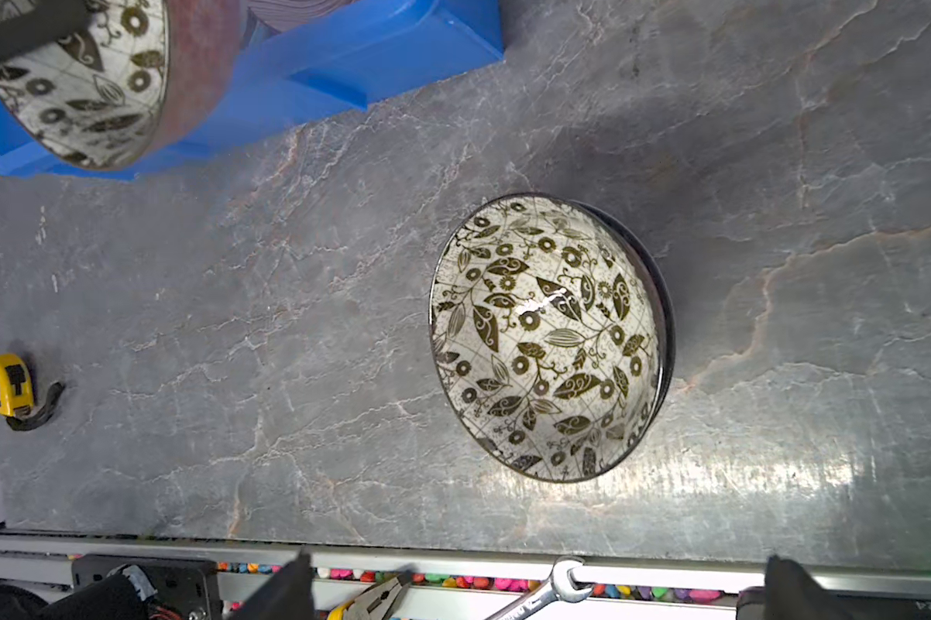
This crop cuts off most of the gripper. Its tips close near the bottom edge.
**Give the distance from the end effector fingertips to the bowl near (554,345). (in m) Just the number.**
0.181

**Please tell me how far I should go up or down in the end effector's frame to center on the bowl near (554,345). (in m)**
down 0.059

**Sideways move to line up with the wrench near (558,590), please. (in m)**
right 0.014

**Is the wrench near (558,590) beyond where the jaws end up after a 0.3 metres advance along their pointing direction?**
No

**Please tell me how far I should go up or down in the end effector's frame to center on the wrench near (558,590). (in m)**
down 0.193

